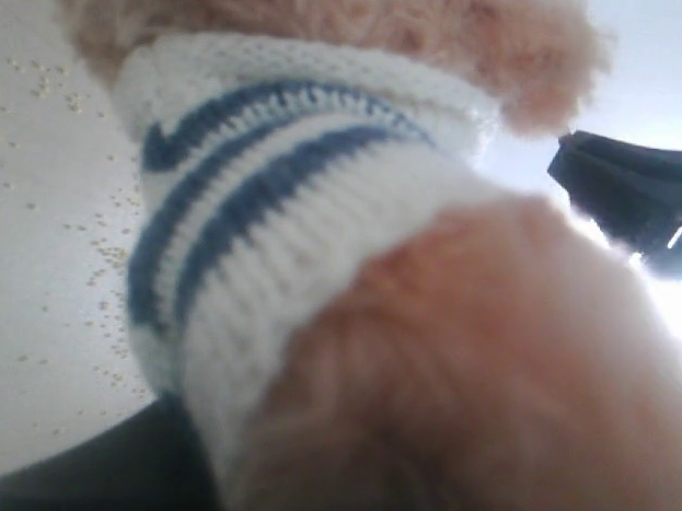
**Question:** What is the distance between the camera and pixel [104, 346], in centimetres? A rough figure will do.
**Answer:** It's about 20 centimetres away.

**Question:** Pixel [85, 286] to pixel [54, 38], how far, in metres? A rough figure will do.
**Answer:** My estimate is 0.08 metres.

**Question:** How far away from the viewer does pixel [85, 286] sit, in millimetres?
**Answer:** 193 millimetres or so.

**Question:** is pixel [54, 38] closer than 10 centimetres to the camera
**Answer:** No.

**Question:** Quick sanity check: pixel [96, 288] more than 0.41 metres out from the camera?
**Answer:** No.

